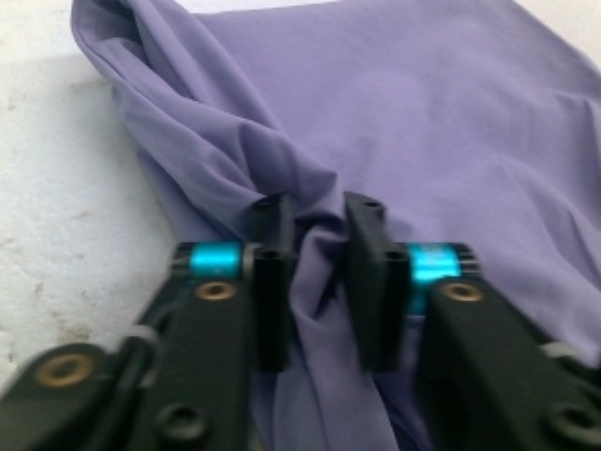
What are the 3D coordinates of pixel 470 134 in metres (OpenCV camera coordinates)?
(0.062, -0.033, 0.152)

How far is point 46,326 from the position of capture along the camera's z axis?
0.090 metres

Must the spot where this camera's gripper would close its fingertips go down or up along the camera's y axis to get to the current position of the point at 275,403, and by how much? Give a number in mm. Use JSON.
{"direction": "down", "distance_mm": 29}

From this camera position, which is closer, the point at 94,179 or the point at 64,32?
the point at 94,179

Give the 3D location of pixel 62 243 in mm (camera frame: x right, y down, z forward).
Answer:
(-61, 5, 101)

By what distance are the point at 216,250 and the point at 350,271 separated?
3.0 centimetres

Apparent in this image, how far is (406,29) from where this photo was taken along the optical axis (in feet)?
0.578

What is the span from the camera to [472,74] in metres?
0.172

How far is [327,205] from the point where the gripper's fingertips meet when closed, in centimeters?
1.9

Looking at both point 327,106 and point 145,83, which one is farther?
point 327,106

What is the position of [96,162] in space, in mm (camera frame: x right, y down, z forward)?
(-60, -18, 116)

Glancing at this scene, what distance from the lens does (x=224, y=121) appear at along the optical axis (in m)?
0.098

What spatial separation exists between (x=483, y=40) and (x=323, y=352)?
0.544 feet

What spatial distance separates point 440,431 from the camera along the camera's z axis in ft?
0.233

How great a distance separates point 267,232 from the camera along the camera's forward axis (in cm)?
8.5

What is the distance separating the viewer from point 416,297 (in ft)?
0.259

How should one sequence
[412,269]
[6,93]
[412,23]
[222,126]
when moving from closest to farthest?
1. [412,269]
2. [222,126]
3. [6,93]
4. [412,23]

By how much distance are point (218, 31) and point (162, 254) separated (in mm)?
83

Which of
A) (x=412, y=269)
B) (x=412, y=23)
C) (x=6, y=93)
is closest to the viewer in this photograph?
(x=412, y=269)

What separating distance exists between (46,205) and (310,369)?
81 millimetres

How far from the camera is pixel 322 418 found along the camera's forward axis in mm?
83

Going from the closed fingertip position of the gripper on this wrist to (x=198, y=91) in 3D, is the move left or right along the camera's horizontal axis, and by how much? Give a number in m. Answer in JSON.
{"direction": "left", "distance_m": 0.031}

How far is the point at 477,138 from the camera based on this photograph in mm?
152

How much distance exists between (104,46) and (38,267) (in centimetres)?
6.0

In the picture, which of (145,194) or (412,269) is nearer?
(412,269)

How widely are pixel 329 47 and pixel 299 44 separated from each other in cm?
1.3

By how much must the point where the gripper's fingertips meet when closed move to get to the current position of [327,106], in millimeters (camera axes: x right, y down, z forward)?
(6, -49, 28)
